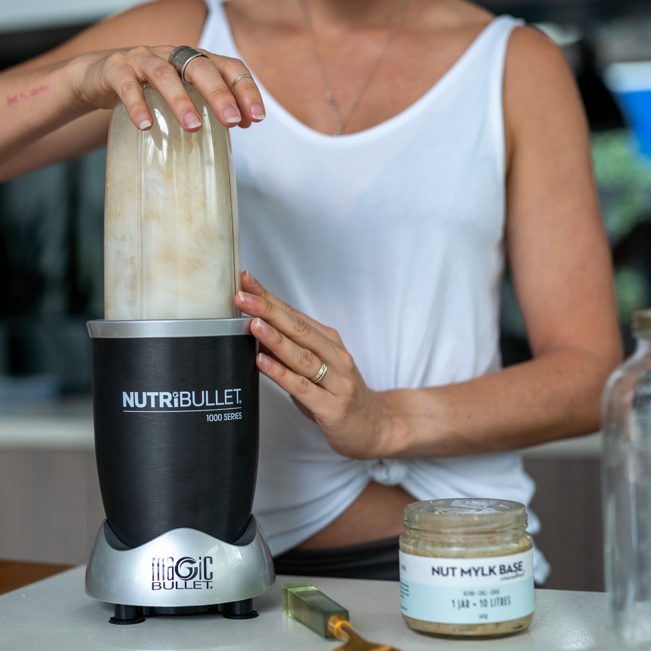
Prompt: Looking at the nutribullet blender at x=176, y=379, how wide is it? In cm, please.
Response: The nutribullet blender at x=176, y=379: about 11.9 centimeters.

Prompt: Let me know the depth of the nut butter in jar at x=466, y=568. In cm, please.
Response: The camera is 82.0 centimeters from the nut butter in jar at x=466, y=568.

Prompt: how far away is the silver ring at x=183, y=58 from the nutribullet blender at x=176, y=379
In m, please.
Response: About 0.238 meters, straight-line.

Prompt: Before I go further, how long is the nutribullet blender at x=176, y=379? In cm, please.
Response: Around 38.2 centimeters long.

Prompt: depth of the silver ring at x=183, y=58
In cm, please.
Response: The silver ring at x=183, y=58 sits about 92.0 centimeters away.

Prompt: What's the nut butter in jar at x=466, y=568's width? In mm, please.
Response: Maybe 92 millimeters.

